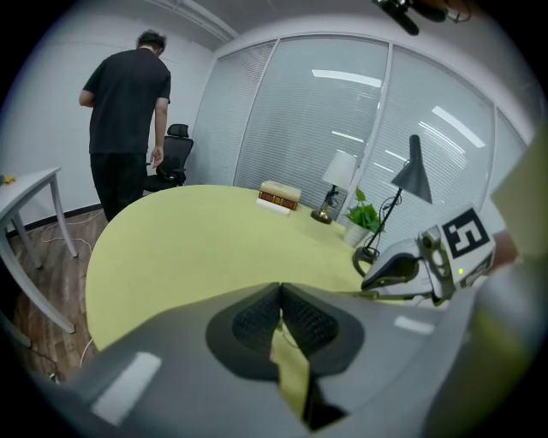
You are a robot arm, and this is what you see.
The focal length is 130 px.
What's farther from the viewpoint: the point at (378, 170) or the point at (262, 129)? -> point at (262, 129)
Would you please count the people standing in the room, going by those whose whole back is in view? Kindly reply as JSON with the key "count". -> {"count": 1}
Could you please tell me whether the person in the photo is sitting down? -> No, the person is standing.
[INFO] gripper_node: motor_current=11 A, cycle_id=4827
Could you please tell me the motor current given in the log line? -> The motor current in the log line is 11 A.
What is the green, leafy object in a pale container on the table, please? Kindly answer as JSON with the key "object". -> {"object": "potted plant"}
Depth order question: does the point at (268, 221) come after the small table lamp at (341, 171) going away from the camera? -> No
